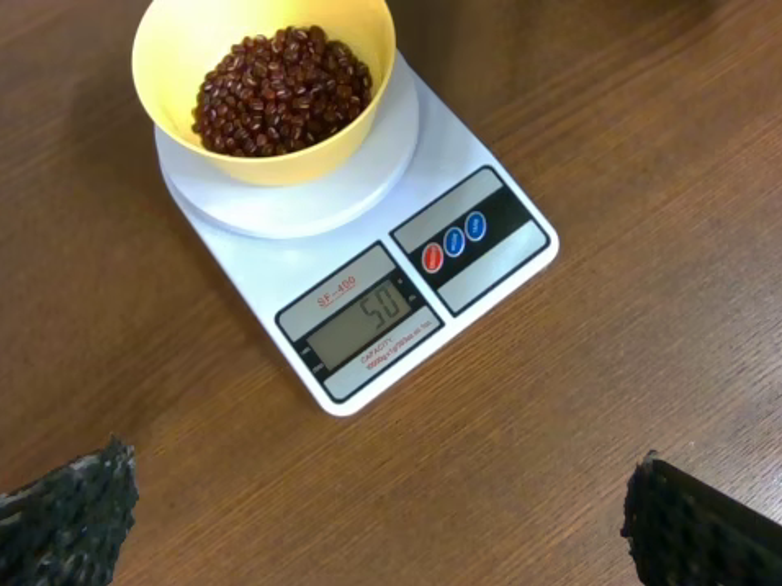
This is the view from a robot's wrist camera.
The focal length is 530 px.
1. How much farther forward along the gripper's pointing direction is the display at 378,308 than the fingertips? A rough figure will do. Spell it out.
Seventeen centimetres
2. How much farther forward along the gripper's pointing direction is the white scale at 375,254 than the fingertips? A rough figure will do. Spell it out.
Nineteen centimetres
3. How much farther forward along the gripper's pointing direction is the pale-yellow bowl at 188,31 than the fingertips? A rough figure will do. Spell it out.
Twenty-three centimetres
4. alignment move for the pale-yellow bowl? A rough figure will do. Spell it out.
Left: ten centimetres; up: seven centimetres
